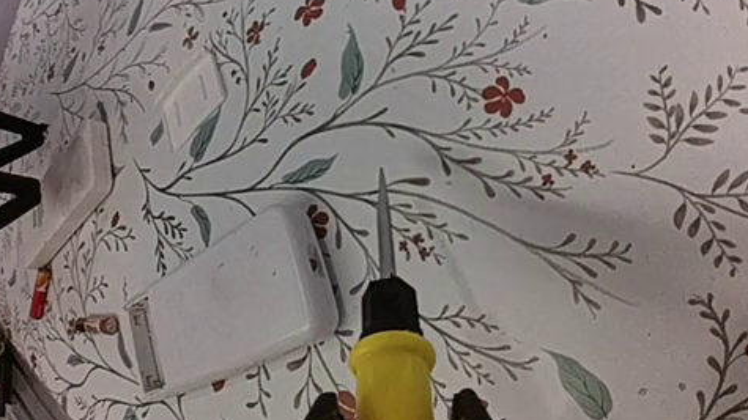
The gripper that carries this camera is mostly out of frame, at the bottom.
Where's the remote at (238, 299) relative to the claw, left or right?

left

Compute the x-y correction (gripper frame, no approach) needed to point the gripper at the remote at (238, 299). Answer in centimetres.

left 5.9 centimetres, then down 5.3 centimetres

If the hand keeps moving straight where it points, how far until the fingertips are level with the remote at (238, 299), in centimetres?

8.9 centimetres

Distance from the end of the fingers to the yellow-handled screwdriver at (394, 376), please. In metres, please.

0.009 metres

